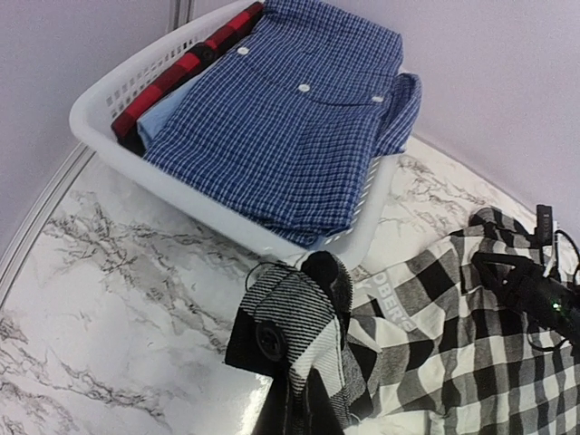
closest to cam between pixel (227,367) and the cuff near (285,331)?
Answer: The cuff near (285,331)
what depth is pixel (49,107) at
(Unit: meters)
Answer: 0.239 meters
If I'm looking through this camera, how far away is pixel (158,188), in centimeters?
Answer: 18.6 centimeters
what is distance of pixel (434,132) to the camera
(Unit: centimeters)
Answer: 49.2 centimeters
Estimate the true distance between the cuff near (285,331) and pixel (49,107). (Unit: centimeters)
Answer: 34.3 centimeters
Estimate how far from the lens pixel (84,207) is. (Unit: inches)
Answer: 10.4 inches
